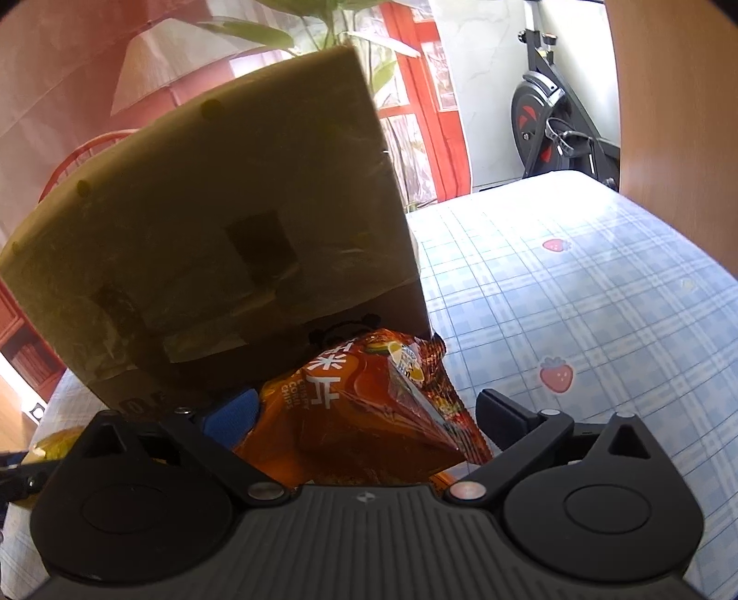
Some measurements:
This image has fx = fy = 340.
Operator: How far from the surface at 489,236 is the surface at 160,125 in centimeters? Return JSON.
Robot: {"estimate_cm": 32.1}
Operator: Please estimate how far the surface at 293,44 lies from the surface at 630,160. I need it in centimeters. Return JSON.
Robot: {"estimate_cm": 55.0}
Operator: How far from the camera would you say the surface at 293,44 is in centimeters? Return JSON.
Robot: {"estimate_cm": 43.9}
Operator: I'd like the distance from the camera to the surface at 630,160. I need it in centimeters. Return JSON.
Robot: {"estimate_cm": 34.3}
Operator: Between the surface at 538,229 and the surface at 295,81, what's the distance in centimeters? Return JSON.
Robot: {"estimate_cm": 30.0}
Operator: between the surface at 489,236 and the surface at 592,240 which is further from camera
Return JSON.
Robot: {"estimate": "surface at 489,236"}
